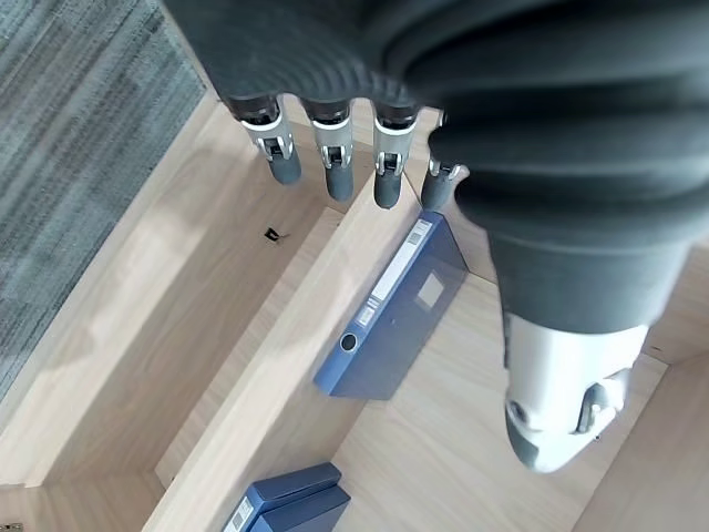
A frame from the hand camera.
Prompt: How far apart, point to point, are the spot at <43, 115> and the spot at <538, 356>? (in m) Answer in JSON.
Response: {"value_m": 0.67}

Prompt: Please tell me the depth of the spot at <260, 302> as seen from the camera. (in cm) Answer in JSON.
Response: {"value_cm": 83}

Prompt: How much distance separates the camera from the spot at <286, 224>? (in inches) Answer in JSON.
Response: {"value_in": 31}

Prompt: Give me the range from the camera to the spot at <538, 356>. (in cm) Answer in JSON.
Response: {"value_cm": 7}

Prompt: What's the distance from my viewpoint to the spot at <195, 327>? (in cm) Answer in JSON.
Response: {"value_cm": 73}

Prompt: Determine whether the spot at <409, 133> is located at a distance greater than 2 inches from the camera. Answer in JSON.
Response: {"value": true}

